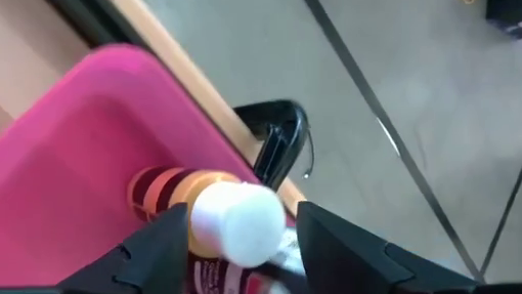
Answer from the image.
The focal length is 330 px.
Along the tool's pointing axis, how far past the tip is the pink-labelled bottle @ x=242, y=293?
1.0 centimeters
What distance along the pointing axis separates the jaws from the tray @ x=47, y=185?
5.7 centimeters
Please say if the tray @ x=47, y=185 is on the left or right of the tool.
left
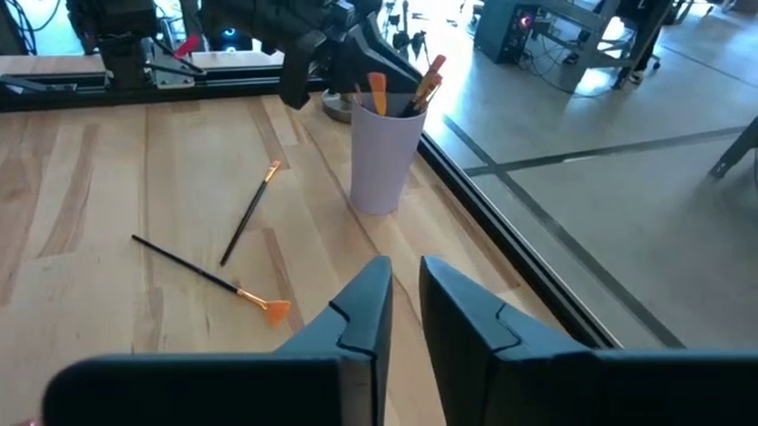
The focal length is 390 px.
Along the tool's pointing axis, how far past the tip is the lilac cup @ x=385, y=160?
29.0 centimeters
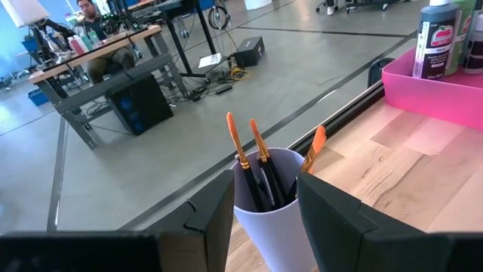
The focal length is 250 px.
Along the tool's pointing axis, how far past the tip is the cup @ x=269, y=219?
6.0 centimeters
